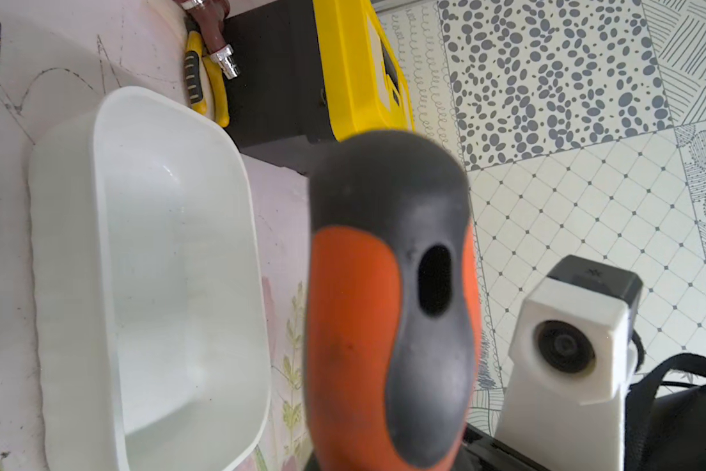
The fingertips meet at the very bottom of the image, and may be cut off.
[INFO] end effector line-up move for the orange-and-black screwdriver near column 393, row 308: 0.1 cm to the right and 5.2 cm up.
